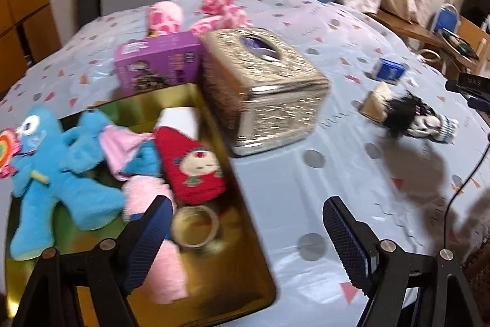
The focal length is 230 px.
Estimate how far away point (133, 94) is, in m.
0.290
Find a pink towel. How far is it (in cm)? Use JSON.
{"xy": [121, 143], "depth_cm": 22.4}
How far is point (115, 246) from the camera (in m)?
0.066
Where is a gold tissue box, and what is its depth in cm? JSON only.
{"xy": [264, 92], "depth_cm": 21.8}
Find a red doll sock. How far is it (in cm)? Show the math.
Location: (192, 169)
Endpoints: (164, 171), (214, 154)
Size in pixels = sqrt((214 - 164)^2 + (171 - 154)^2) = 53 px
Physical size: about 5.4 cm
Distance = focal length * physical size / size in pixels = 230 * 5.4 / 53 = 23.4 cm
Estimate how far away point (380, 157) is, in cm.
29.4
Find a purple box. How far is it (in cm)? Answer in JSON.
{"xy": [149, 64], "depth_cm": 27.0}
